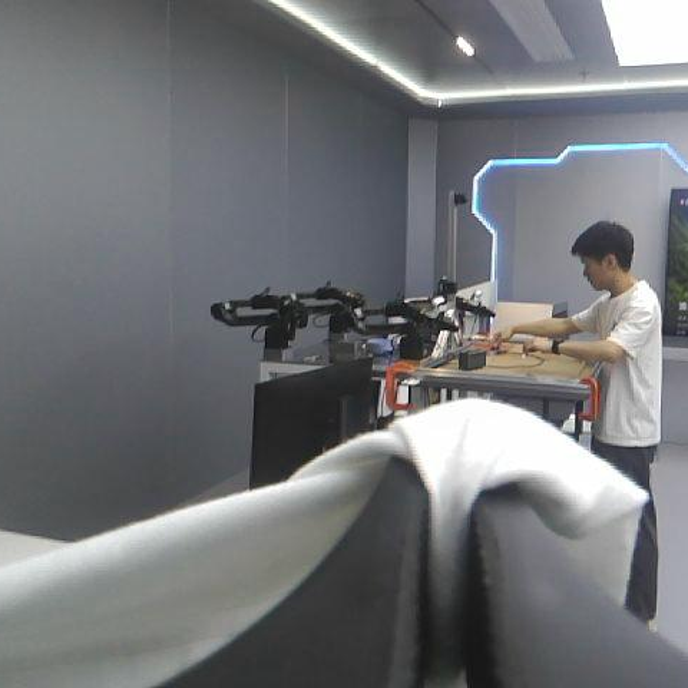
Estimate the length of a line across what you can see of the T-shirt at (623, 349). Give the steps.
Real size ≈ 53.5 cm
Endpoints: (613, 296), (641, 444)
Size in pixels = √((641 - 613)² + (444 - 296)²) = 151 px
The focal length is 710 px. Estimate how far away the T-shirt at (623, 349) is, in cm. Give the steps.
Distance from the camera = focal length × real size / size in pixels = 710 × 53.5 / 151 = 251.6 cm
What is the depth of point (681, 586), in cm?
302.5
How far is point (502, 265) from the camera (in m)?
5.661
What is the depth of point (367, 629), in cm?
6.8
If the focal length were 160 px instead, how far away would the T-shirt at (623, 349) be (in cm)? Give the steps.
Distance from the camera = focal length × real size / size in pixels = 160 × 53.5 / 151 = 56.7 cm
